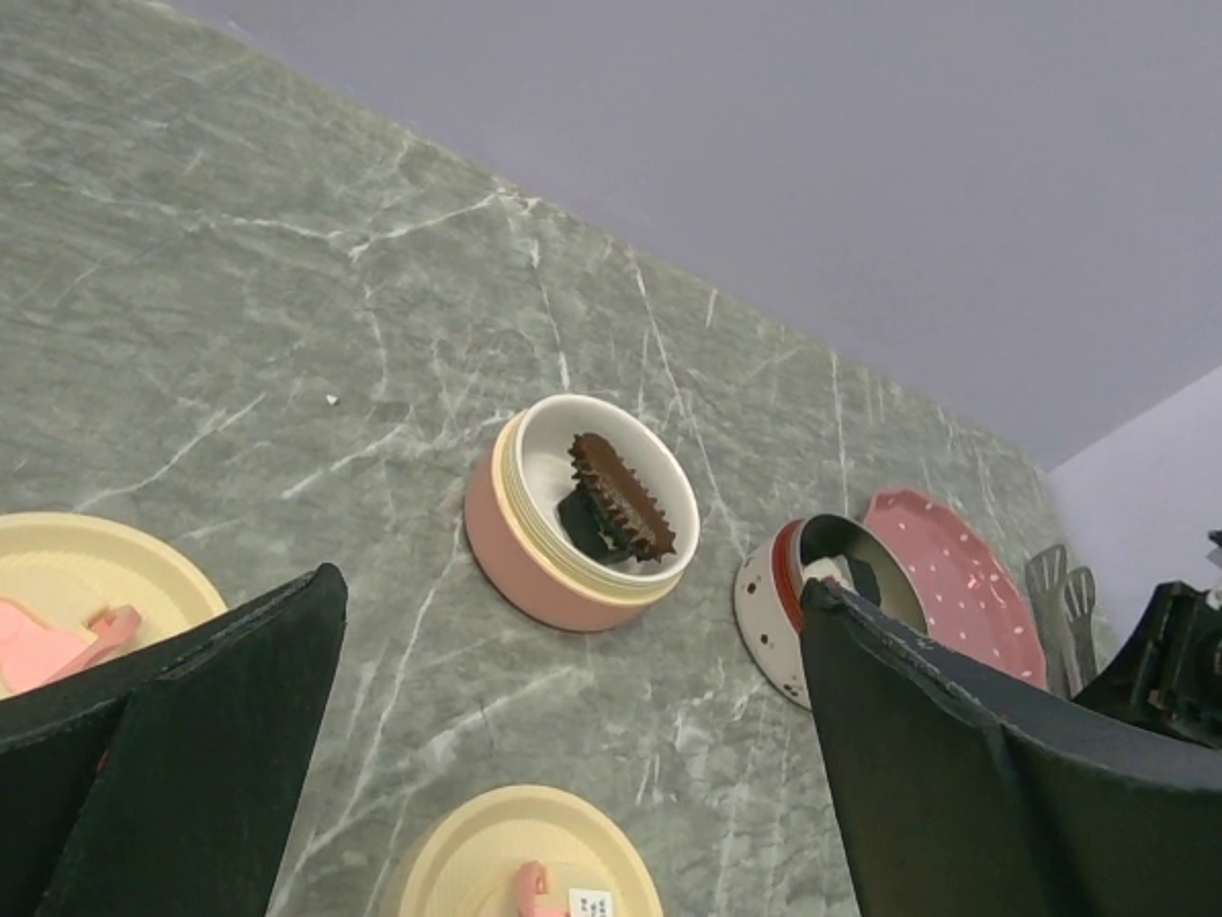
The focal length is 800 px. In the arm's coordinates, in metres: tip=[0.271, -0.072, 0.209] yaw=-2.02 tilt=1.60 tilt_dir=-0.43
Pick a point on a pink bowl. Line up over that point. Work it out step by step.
Pink bowl: at (514, 572)
Where the gripper would land: (263, 864)
Error right in the picture: about 0.070 m
Error up in the picture: about 0.136 m
Picture right, in the arm's axes = (cos(yaw), sin(yaw)) = (cos(-2.02), sin(-2.02)) = (-0.434, -0.901)
Picture up, in the arm's axes = (-sin(yaw), cos(yaw)) = (0.901, -0.434)
Move = error right * picture right + error up * picture up = 0.070 * (-0.434, -0.901) + 0.136 * (0.901, -0.434) = (0.092, -0.122) m
Goal = tip + move = (0.271, -0.072) + (0.092, -0.122) = (0.363, -0.194) m
Length of the move = sqrt(0.092^2 + (-0.122)^2) = 0.153 m
Lined up to begin with (within 0.02 m)? 0.153 >= 0.02, so no
